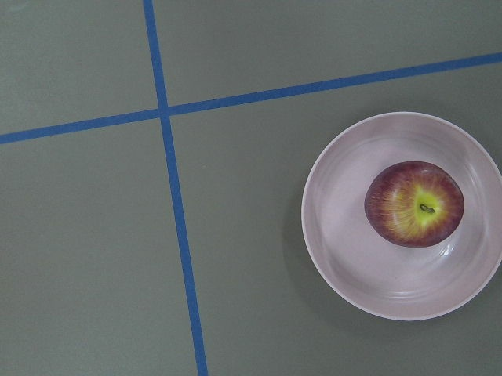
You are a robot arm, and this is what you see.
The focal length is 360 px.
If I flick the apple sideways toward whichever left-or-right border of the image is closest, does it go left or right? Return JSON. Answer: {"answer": "right"}
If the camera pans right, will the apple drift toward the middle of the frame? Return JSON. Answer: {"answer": "yes"}
